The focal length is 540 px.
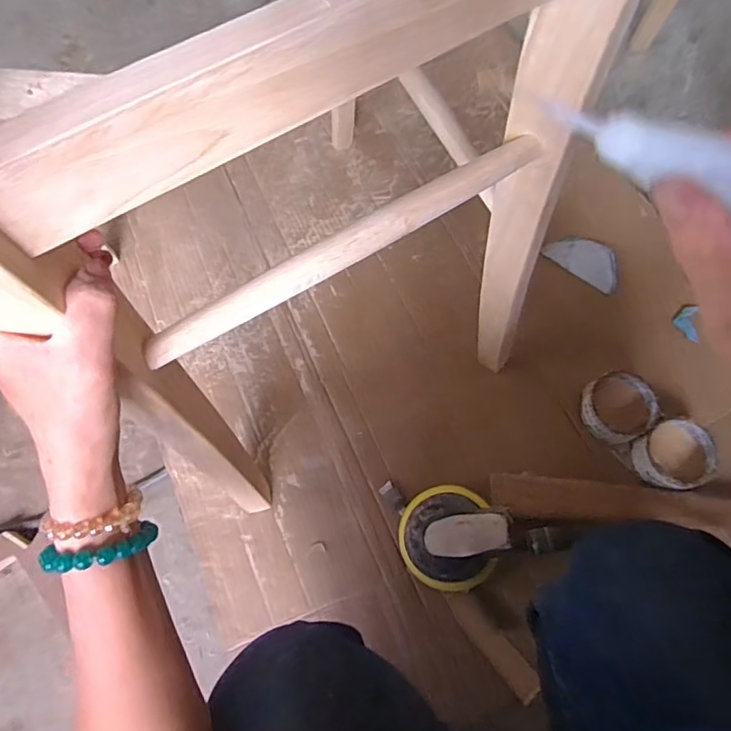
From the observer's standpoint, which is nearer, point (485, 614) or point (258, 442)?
point (485, 614)

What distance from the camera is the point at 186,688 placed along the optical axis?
323mm

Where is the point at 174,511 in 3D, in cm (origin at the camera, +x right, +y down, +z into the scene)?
(-24.3, 18.7, 69.5)

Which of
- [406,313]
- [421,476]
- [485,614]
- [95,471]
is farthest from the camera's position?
[406,313]

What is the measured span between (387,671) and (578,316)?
1.590ft

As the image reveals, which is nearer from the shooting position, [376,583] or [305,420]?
[376,583]

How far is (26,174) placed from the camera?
0.199 m

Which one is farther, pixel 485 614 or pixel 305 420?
pixel 305 420

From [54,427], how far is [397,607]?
0.488m

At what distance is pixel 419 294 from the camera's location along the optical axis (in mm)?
790

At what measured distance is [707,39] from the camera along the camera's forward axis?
0.941m

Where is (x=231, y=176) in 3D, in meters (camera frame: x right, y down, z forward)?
(-0.219, -0.309, 0.890)

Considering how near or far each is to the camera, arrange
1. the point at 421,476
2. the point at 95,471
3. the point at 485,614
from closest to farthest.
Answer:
the point at 95,471 < the point at 485,614 < the point at 421,476

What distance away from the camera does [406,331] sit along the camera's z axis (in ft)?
2.546

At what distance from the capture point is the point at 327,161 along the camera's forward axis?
2.904 feet

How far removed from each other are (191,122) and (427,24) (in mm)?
113

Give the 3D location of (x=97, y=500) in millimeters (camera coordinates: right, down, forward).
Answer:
(-140, 70, 285)

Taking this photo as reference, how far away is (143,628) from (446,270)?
0.619 m

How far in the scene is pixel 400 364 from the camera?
0.761m

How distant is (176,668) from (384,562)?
366mm

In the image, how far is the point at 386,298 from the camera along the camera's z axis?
2.593ft

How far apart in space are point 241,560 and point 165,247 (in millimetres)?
478

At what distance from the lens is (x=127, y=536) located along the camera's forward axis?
0.290 m
